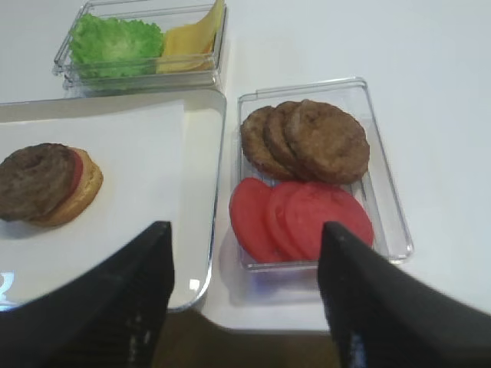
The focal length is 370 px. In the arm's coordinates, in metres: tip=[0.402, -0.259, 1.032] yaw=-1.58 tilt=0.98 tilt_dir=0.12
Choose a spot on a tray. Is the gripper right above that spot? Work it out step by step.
Tray: pixel (200, 192)
Where the gripper would land: (298, 358)
Error right in the picture ≈ -0.088 m
Error up in the picture ≈ 0.153 m
Picture right, in the arm's axes = (cos(yaw), sin(yaw)) = (cos(-1.58), sin(-1.58)) = (-0.009, -1.000)
Picture up, in the arm's axes = (-sin(yaw), cos(yaw)) = (1.000, -0.009)
Move = error right * picture right + error up * picture up = -0.088 * (-0.009, -1.000) + 0.153 * (1.000, -0.009) = (0.154, 0.087) m
Goal = tip + move = (0.402, -0.259) + (0.154, 0.087) = (0.556, -0.172) m
Distance to move = sqrt(0.154^2 + 0.087^2) = 0.177 m
Lined up (within 0.02 m)? 0.177 >= 0.02, so no
